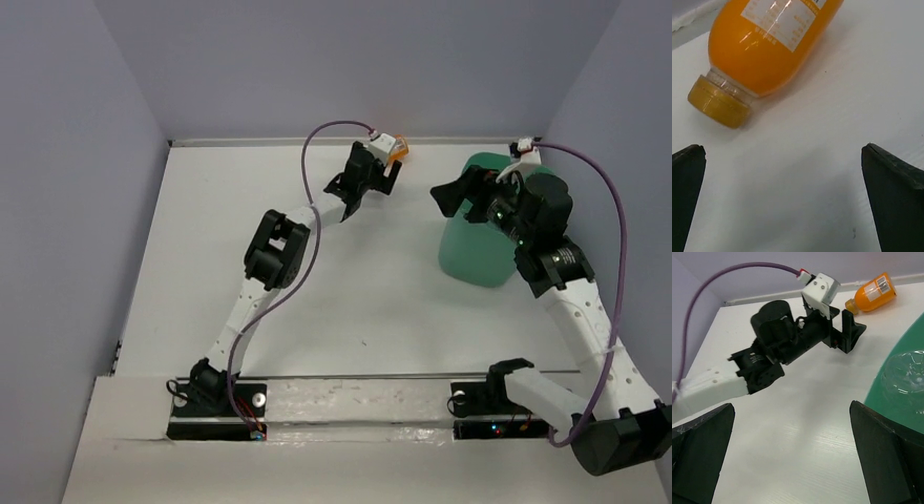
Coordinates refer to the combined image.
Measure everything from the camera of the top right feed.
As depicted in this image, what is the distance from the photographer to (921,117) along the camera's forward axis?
19.6 cm

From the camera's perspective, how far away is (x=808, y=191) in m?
0.185

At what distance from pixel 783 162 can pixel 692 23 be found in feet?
0.515

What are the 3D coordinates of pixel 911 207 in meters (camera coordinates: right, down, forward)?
(0.036, 0.026, 0.092)

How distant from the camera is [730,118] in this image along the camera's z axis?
18.0cm

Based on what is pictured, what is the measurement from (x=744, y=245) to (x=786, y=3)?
0.477 feet

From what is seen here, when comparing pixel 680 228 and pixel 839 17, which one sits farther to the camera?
pixel 839 17

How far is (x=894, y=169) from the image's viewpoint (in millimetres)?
107

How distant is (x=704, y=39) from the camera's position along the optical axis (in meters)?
0.237

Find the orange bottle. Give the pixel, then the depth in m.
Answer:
[776, 18], 0.159 m

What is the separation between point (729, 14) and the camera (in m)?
0.164

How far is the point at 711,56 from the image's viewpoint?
6.82 inches

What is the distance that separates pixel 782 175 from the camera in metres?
0.190

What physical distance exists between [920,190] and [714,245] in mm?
138

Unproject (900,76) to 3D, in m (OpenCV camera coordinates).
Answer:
(0.075, -0.036, 0.209)

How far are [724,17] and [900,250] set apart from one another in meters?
0.149

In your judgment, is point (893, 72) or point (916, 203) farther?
point (893, 72)
